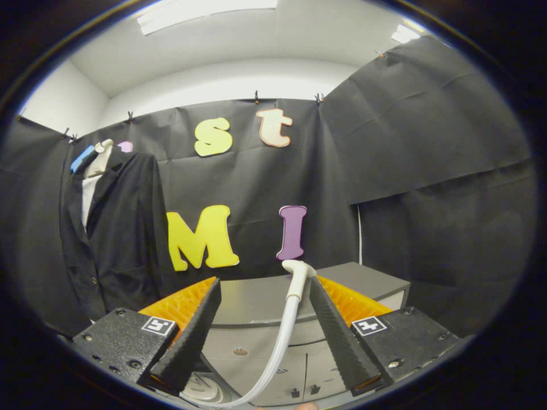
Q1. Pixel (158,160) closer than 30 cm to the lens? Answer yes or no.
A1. No.

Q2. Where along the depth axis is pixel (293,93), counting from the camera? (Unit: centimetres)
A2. 88.0 cm.

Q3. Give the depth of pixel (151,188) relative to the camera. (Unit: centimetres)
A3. 38.1 cm.

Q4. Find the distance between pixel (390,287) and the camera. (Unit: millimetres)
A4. 329 mm.

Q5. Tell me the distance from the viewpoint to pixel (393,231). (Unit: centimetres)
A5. 63.6 cm.

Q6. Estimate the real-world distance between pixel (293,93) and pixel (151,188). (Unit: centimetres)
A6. 95.7 cm.

